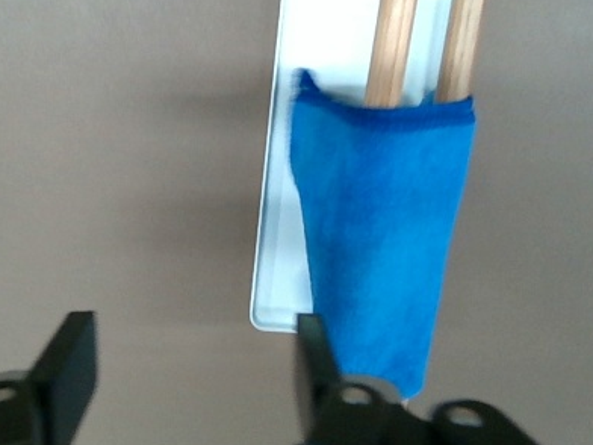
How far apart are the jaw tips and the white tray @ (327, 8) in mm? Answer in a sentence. Measured at the fingertips, my distance to the white tray @ (327, 8) is 260 mm.
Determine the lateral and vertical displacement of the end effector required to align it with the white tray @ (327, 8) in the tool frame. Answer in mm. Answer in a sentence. The gripper should go 71 mm to the right and 129 mm up.
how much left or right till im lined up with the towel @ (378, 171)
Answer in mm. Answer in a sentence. The arm's lateral step to align the jaws with the towel @ (378, 171) is 75 mm to the right.
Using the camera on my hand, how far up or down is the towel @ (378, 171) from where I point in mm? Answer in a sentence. In the tool frame, the up-or-down offset from the tool line to the towel @ (378, 171) is 42 mm up.
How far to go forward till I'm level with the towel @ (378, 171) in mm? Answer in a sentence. Along the gripper's pointing direction, the towel @ (378, 171) lies ahead of the fingertips by 97 mm.
